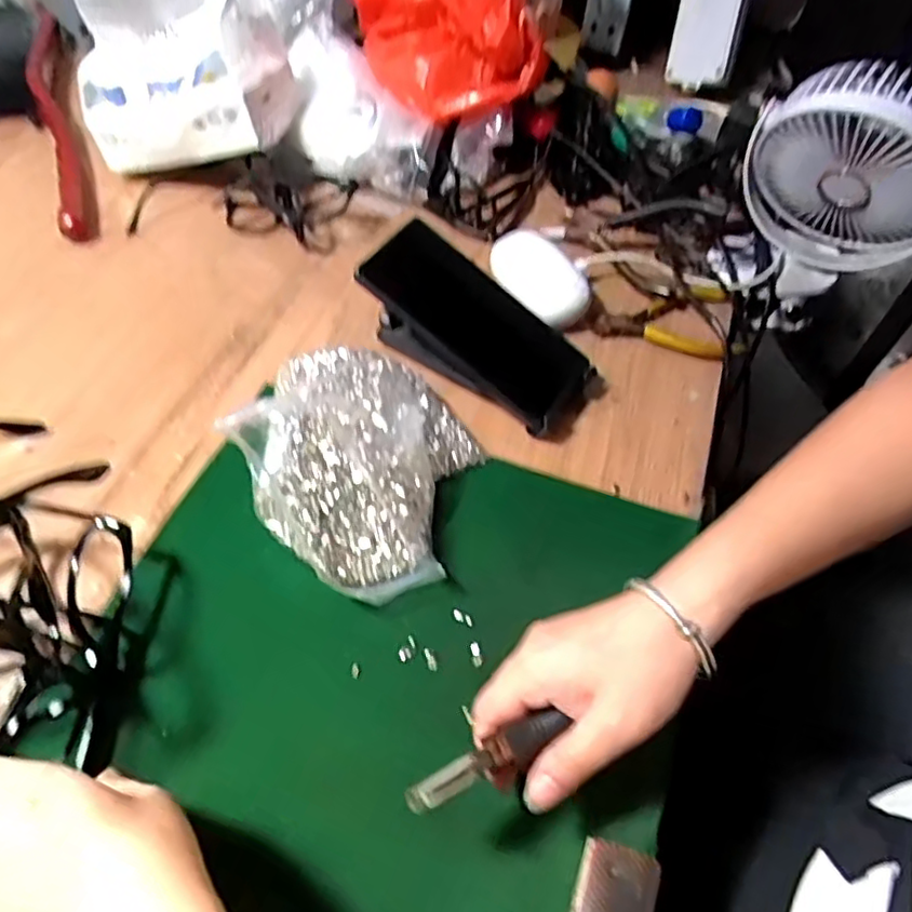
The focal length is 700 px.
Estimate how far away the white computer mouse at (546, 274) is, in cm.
55.3
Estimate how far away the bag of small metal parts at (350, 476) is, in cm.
43.6
